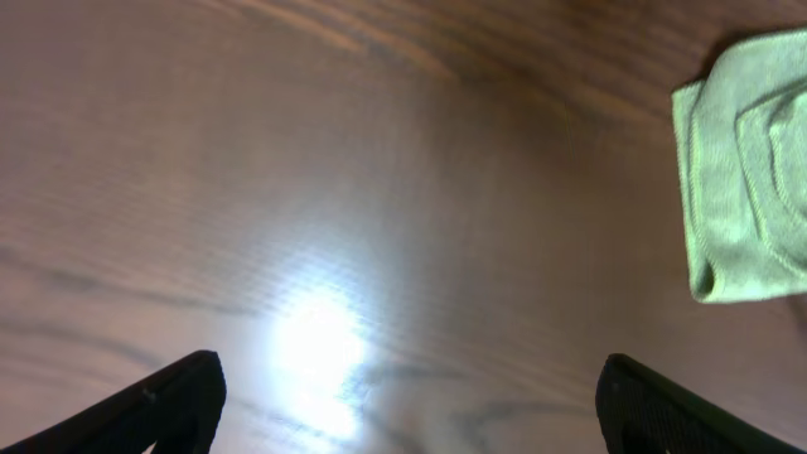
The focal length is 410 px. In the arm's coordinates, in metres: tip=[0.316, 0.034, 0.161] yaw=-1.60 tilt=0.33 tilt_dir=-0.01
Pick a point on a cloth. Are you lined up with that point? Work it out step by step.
Cloth: at (744, 177)
Going straight down, the gripper lands at: (406, 247)
Offset right in the image ≈ 0.203 m
Offset up in the image ≈ 0.047 m
Image right, in the arm's axes = (cos(yaw), sin(yaw)) = (cos(-1.60), sin(-1.60)) = (-0.029, -1.000)
Image up, in the arm's axes = (-sin(yaw), cos(yaw)) = (1.000, -0.029)
Move = offset right × image right + offset up × image up = 0.203 × (-0.029, -1.000) + 0.047 × (1.000, -0.029) = (0.041, -0.204) m
New position = tip + move = (0.316, 0.034) + (0.041, -0.204) = (0.357, -0.170) m
Length of the move = √(0.041² + (-0.204)²) = 0.208 m
Lined up (within 0.02 m)? 0.208 ≥ 0.02, so no
